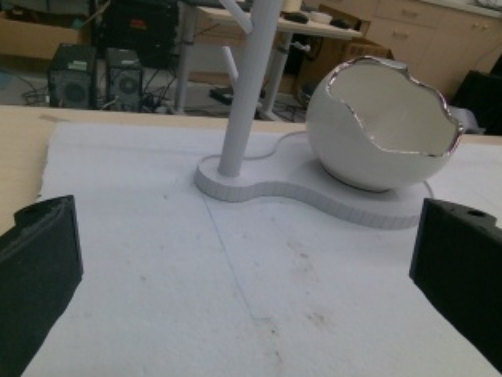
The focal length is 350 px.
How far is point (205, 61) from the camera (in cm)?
193.3
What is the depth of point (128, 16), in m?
2.445
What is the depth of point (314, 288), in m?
0.240
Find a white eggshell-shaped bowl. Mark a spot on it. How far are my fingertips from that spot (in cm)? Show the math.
Where the fingertips would meet: pixel (240, 214), depth ~ 11.4 cm
White eggshell-shaped bowl: pixel (384, 128), depth ~ 38.0 cm
Ahead = object depth - fingertip depth = 38.0 - 11.4 = 26.6 cm
Right of the fingertips ~ 18.1 cm
Down from the fingertips ~ -7.7 cm
Total distance = sqrt(ahead**2 + right**2 + down**2) = sqrt(26.6**2 + 18.1**2 + (-7.7)**2) = 33.1 cm
